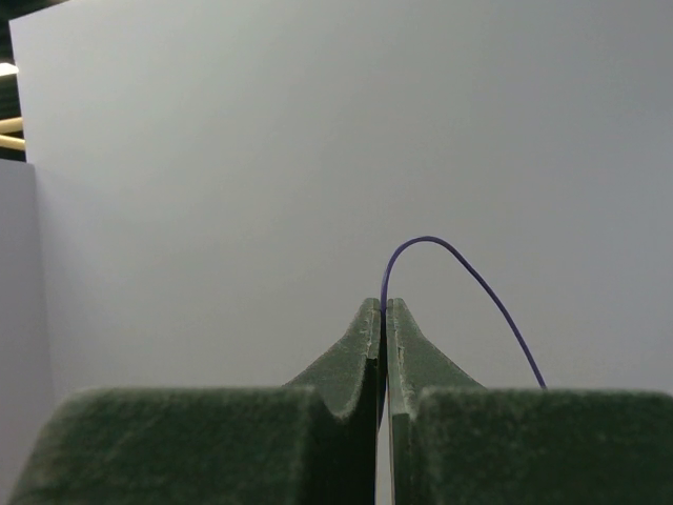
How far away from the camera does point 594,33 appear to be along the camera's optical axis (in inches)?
23.27

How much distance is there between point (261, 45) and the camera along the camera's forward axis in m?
0.743

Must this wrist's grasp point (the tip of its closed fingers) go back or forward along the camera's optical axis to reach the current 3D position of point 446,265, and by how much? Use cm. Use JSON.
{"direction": "forward", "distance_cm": 53.0}

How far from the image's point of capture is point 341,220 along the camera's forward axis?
2.370 ft

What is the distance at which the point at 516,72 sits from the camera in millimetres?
626

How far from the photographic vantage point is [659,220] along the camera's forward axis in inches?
22.92

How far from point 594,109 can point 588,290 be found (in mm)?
254

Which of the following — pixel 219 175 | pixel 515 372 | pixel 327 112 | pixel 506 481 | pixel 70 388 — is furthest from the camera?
pixel 70 388

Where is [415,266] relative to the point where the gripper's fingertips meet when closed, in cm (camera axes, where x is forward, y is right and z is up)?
(54.5, 10.7, -0.4)

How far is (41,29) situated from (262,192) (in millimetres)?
510

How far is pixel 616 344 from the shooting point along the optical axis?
61.0 cm

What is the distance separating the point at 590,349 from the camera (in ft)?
2.038

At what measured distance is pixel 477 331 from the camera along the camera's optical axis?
670 mm

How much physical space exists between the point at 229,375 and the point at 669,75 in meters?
0.808

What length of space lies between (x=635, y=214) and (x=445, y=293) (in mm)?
290

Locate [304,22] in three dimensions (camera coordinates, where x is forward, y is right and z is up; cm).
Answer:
(71.9, -4.8, 35.5)

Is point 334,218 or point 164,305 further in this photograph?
point 164,305

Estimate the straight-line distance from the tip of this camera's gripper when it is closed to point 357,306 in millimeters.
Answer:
580

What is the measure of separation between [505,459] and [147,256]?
87.5 centimetres

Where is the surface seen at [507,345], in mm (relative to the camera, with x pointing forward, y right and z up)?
(657, 256, -139)

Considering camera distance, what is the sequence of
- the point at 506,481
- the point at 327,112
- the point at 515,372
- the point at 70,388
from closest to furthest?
the point at 506,481 < the point at 515,372 < the point at 327,112 < the point at 70,388

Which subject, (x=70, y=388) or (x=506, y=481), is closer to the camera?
(x=506, y=481)

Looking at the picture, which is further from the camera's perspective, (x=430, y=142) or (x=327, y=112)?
(x=327, y=112)

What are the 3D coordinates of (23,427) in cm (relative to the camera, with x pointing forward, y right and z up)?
(89.6, -57.2, -32.2)

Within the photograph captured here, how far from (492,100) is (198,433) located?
690 mm

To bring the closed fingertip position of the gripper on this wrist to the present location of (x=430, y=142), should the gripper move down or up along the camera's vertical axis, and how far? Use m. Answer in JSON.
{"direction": "up", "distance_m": 0.181}

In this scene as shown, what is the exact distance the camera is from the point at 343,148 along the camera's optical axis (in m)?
0.713
